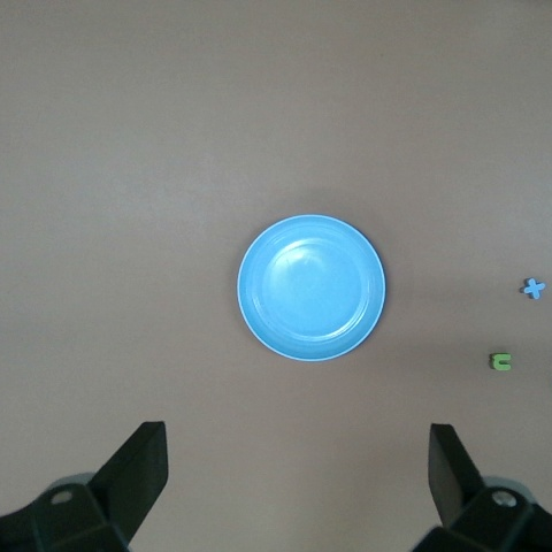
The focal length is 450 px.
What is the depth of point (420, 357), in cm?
63.8
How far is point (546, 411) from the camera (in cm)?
64.5
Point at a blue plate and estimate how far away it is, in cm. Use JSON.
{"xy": [311, 278], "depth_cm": 62.2}
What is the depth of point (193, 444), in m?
0.65
